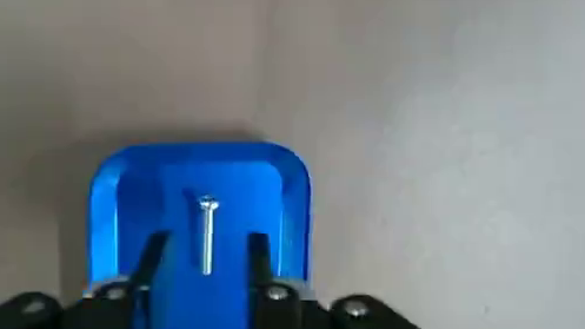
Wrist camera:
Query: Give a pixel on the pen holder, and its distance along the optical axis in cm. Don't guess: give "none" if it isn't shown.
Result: none
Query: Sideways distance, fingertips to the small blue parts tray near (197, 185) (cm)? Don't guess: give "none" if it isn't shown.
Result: 0.7 left
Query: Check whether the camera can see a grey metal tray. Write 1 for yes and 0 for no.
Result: 0
